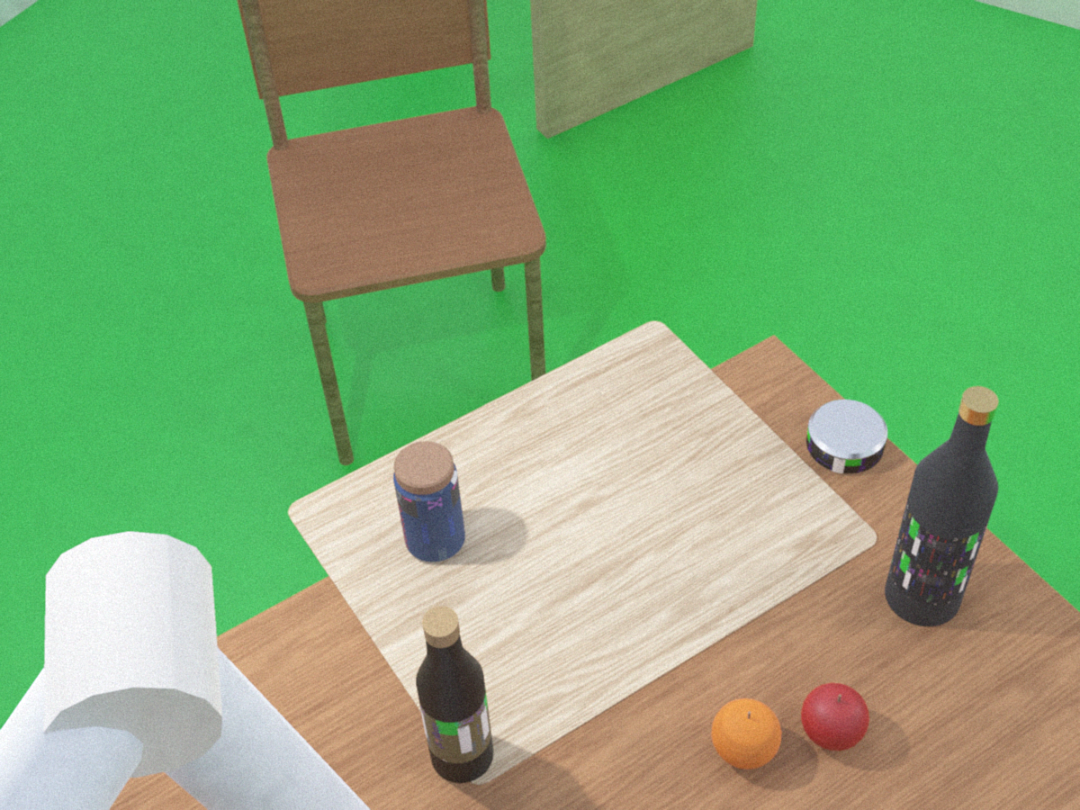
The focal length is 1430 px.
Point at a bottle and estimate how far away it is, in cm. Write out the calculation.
Location: (945, 518)
Edges: (909, 492), (988, 519)
Span in the image = sqrt((988 - 909)**2 + (519 - 492)**2) = 83 px
Actual span ~ 7.4 cm
Depth = focal length * actual span / span in the image = 1430 * 7.4 / 83 = 127.5 cm
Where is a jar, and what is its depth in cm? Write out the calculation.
Location: (429, 501)
Edges: (397, 506), (460, 497)
Span in the image = sqrt((460 - 397)**2 + (506 - 497)**2) = 64 px
Actual span ~ 6.3 cm
Depth = focal length * actual span / span in the image = 1430 * 6.3 / 64 = 140.8 cm
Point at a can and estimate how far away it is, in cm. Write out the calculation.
Location: (846, 436)
Edges: (807, 430), (884, 443)
Span in the image = sqrt((884 - 807)**2 + (443 - 430)**2) = 78 px
Actual span ~ 8.3 cm
Depth = focal length * actual span / span in the image = 1430 * 8.3 / 78 = 152.2 cm
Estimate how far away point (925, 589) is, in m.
1.380
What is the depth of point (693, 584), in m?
1.466
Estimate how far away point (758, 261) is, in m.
3.025
